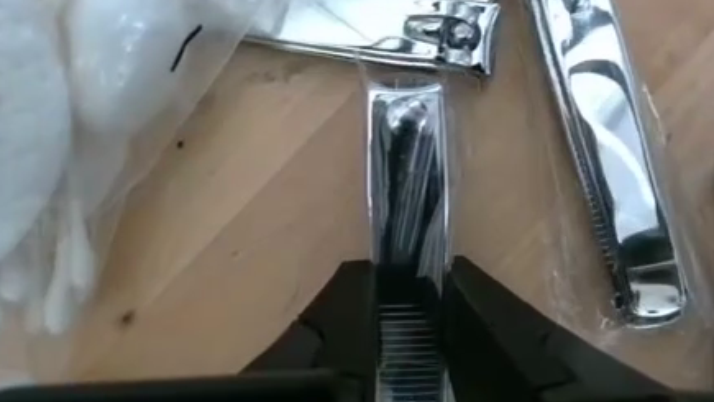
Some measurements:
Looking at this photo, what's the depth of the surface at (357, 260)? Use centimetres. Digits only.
9.6
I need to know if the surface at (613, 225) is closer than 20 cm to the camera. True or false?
True
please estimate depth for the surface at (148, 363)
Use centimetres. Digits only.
10.3
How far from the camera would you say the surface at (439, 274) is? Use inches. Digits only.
3.6
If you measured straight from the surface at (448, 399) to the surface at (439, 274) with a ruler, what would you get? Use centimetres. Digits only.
2.3
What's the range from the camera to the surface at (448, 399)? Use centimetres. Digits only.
9.6
